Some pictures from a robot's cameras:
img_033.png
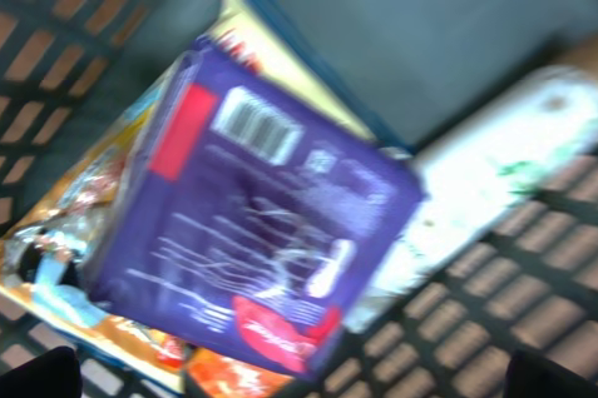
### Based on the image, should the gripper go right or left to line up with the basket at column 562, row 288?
right

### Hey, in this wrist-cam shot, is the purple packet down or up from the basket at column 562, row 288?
up

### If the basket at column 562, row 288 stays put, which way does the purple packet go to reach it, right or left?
right

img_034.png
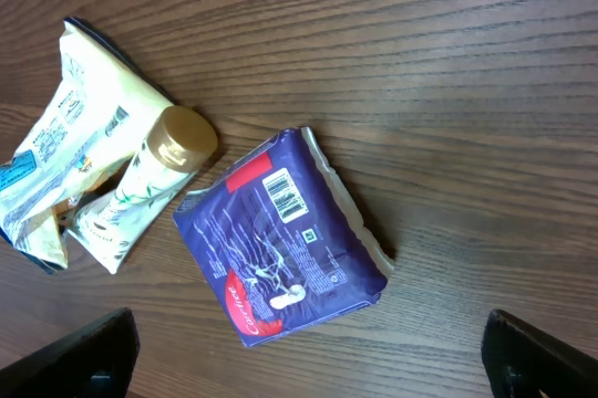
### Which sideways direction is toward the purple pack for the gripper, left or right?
left

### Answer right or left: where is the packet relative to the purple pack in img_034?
left

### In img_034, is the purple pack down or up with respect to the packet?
down

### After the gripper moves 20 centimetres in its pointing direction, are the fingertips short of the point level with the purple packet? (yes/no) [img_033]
no

